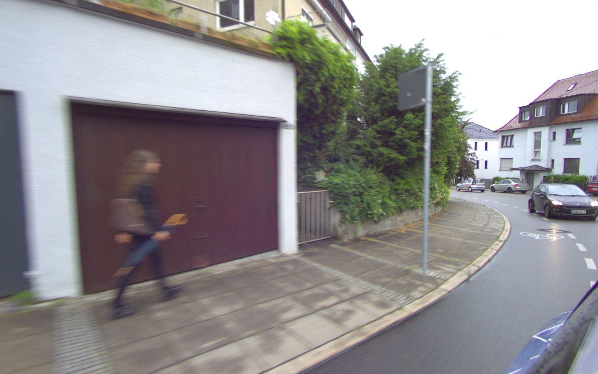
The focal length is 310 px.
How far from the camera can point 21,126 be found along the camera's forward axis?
320 cm

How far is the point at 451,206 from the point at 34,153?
16.4m

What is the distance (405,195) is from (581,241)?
174 inches

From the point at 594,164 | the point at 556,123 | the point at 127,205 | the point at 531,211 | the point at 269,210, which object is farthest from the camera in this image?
the point at 556,123

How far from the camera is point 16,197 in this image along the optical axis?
3218mm

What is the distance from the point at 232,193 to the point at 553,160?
1676 inches

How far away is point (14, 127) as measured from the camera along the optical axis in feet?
10.4

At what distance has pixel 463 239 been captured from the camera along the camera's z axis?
296 inches

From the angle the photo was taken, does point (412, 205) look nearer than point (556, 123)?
Yes

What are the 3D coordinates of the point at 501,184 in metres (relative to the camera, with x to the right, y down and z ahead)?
(23.62, 0.18, 35.37)

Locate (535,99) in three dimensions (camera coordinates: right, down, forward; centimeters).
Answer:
(3165, -1060, 4070)

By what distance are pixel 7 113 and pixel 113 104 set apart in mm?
947

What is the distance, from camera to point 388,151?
769cm

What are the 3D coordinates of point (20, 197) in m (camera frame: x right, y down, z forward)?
(-2.86, 0.14, 3.23)

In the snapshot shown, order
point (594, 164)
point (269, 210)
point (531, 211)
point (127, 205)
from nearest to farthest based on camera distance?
point (127, 205), point (269, 210), point (531, 211), point (594, 164)

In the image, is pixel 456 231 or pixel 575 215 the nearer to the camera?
pixel 456 231

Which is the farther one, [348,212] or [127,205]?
[348,212]

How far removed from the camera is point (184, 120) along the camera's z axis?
4.35 meters

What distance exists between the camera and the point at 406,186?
27.5 feet

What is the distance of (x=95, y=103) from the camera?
3.42 metres

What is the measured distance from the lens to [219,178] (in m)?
4.70

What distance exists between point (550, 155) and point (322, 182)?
39830 mm

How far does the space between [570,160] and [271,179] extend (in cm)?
4088
